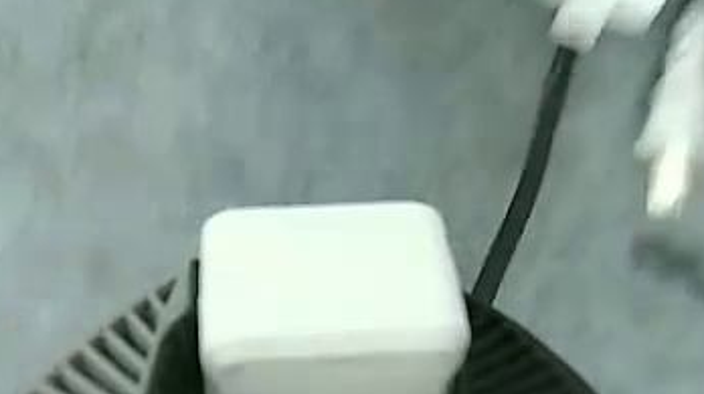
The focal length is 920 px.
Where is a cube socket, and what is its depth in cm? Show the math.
Location: (326, 348)
Edges: (201, 362), (466, 349)
Size in pixels = √((466 − 201)² + (362 − 349)²) = 265 px
Physical size ≈ 3.1 cm
Distance = focal length × physical size / size in pixels = 920 × 3.1 / 265 = 10.8 cm
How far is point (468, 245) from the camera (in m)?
0.23
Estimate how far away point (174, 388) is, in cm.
10.3
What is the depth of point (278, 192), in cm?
22.3
